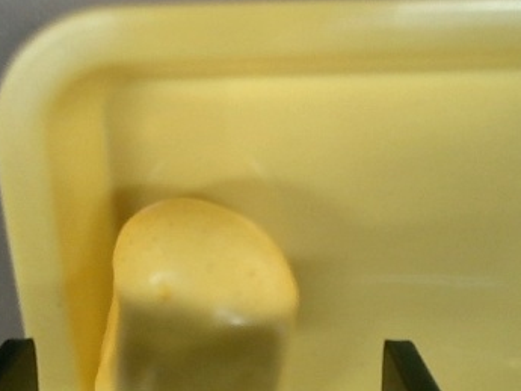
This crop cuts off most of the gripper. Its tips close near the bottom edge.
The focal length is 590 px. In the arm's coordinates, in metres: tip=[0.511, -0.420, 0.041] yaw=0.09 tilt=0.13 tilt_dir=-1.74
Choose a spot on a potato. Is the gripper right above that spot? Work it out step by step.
Potato: at (197, 363)
Going straight down, the gripper lands at: (216, 347)
Error right in the image ≈ -0.006 m
Error up in the image ≈ -0.007 m
Image right, in the arm's axes = (cos(yaw), sin(yaw)) = (cos(0.09), sin(0.09)) = (0.996, 0.090)
Image up, in the arm's axes = (-sin(yaw), cos(yaw)) = (-0.090, 0.996)
Move = error right * image right + error up * image up = -0.006 * (0.996, 0.090) + (-0.007) * (-0.090, 0.996) = (-0.005, -0.008) m
Target = tip + move = (0.511, -0.420) + (-0.005, -0.008) = (0.506, -0.428) m
Length of the move = sqrt((-0.005)^2 + (-0.008)^2) = 0.009 m
Lined up (within 0.02 m)? 0.009 < 0.02, so yes
